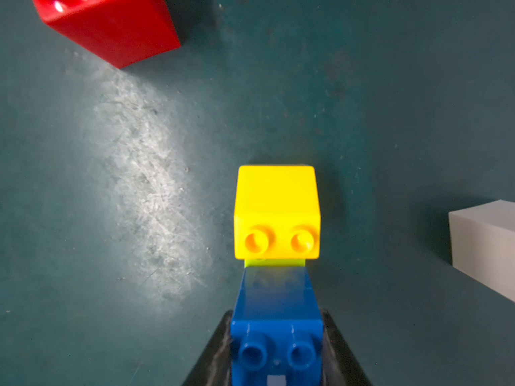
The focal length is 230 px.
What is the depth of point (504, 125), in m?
0.128
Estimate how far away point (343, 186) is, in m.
0.125
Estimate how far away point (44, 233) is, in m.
0.118
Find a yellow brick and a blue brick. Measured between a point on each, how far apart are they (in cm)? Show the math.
Yellow brick: pixel (276, 198), depth ≈ 9.4 cm
Blue brick: pixel (276, 298), depth ≈ 8.7 cm
Offset in the image plane ≈ 3.6 cm
Depth offset = 9.4 − 8.7 = 0.7 cm
Distance = √(offset in the image plane² + depth offset²) = √(3.6² + 0.7²) = 3.7 cm
